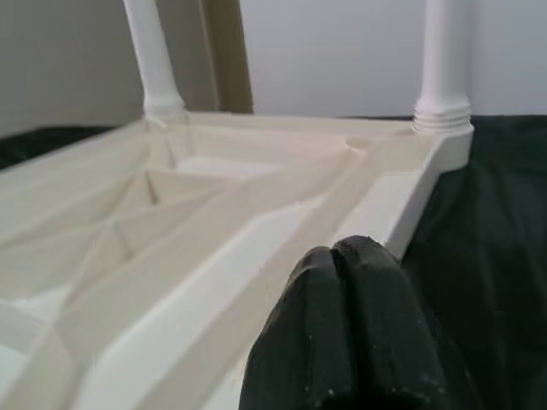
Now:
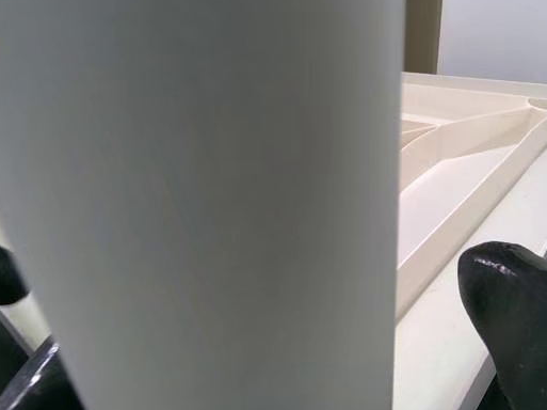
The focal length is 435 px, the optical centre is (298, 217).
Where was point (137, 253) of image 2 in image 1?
out of view
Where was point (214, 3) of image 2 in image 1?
out of view
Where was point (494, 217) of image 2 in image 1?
hidden
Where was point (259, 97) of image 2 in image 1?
out of view
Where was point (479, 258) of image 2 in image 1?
on the gripper
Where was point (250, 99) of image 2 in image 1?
out of view
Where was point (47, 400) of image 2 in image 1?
out of view
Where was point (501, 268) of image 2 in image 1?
on the gripper
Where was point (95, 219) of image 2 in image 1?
out of view
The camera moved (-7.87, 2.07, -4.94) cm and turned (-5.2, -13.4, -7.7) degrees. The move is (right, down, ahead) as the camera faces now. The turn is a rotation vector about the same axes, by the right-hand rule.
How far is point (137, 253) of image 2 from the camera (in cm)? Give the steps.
In image 1: out of view, so can't triangulate
Depth by eye ≈ 5.2 cm
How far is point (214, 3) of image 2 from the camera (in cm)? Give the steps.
In image 1: out of view, so can't triangulate
Depth by eye ≈ 4.4 cm
